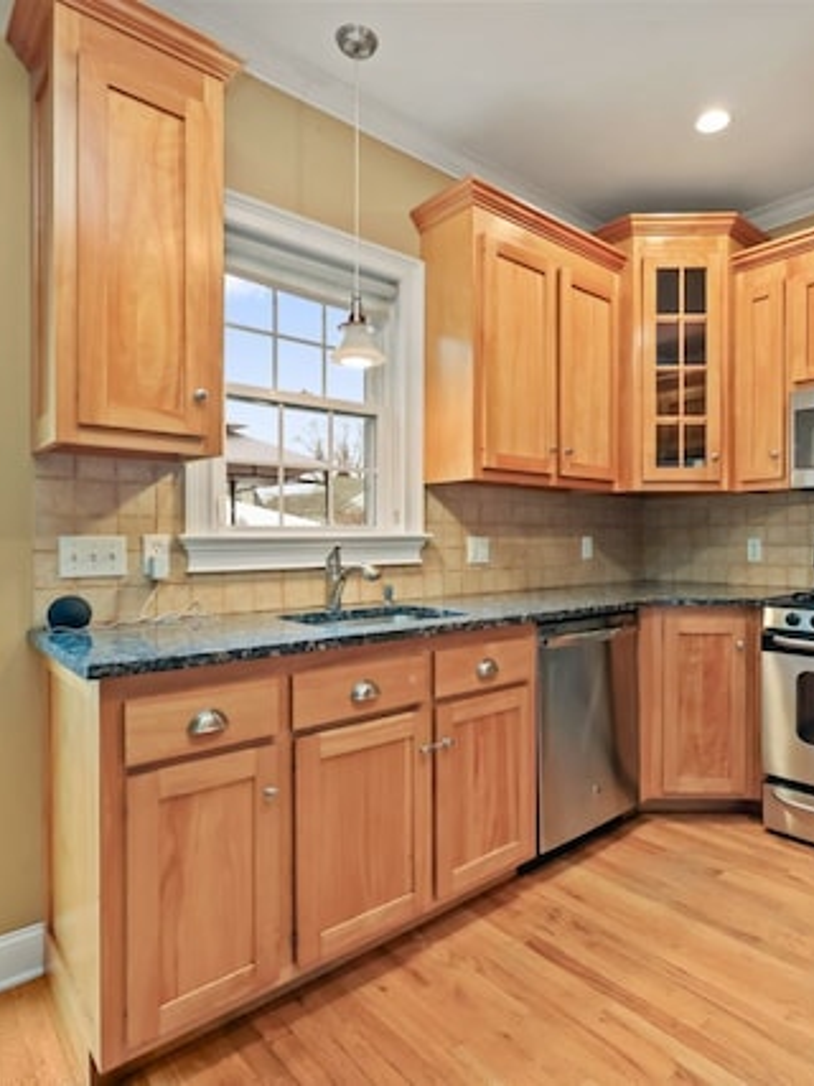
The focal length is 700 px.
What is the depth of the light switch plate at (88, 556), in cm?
197.2
